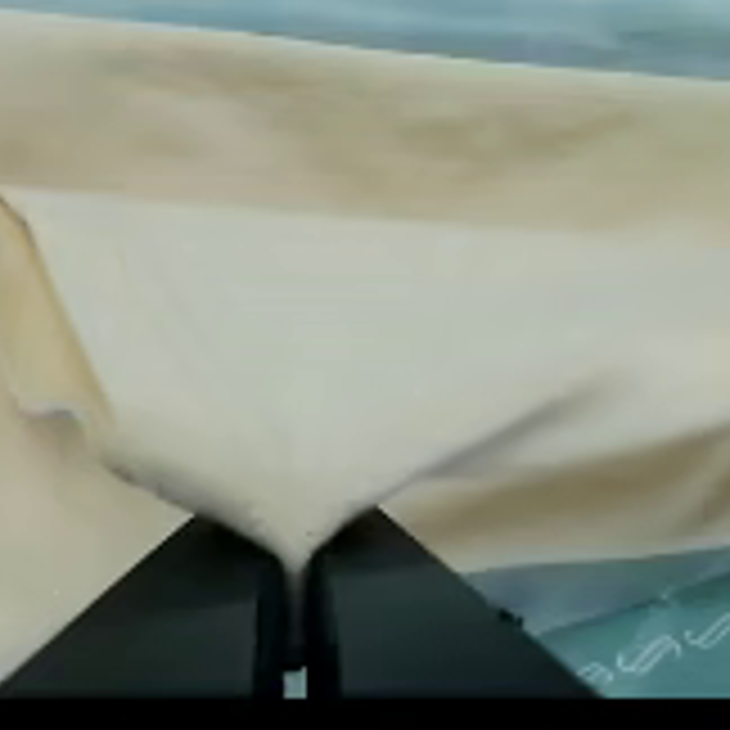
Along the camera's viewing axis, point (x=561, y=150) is 31.7 centimetres out.
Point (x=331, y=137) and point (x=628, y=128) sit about 10.6 centimetres from each other.
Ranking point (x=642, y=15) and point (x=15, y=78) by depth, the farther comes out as point (x=642, y=15).
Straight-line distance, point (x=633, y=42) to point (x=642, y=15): 1.0 centimetres.
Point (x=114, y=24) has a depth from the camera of 23.9 centimetres.
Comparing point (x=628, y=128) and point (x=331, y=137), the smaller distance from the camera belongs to point (x=331, y=137).
